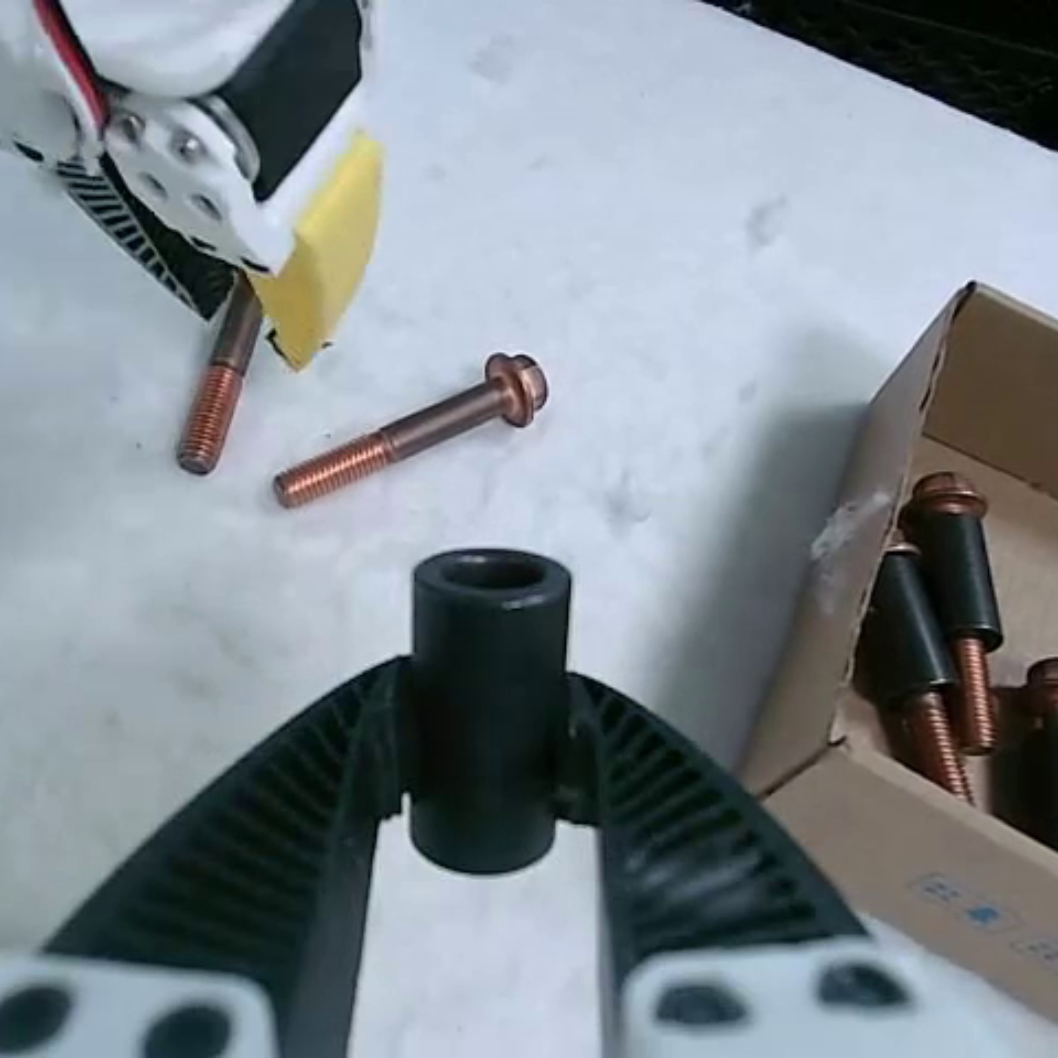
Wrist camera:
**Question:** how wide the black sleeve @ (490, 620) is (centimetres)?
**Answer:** About 2.0 centimetres.

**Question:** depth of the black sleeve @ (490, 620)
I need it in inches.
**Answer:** About 4.7 inches.

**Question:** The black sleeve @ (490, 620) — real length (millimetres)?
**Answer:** About 43 millimetres.

